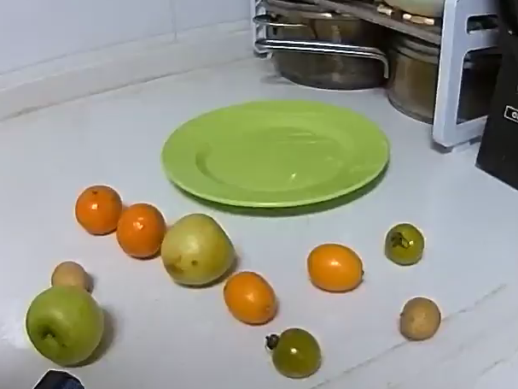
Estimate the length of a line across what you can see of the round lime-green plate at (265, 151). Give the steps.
Actual size: about 21.9 cm
Edges: (162, 154), (388, 154)
Size in pixels = 388 - 162 = 226 px
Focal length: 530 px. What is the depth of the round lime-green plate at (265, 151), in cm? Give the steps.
Depth = focal length * actual size / size in pixels = 530 * 21.9 / 226 = 51.4 cm
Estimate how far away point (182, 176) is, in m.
0.47
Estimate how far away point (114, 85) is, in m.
0.71
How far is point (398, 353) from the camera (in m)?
0.32
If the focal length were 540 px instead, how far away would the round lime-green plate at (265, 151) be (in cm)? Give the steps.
Depth = focal length * actual size / size in pixels = 540 * 21.9 / 226 = 52.3 cm
